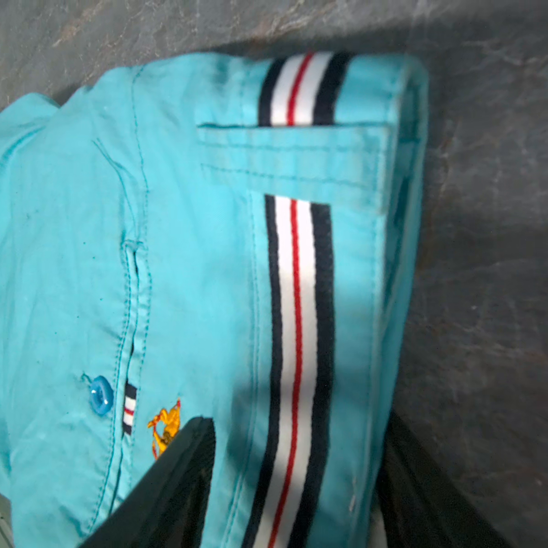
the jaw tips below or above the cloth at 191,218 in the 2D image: below
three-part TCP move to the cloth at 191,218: 3.5 centimeters to the left; 5.6 centimeters up; 3.5 centimeters forward
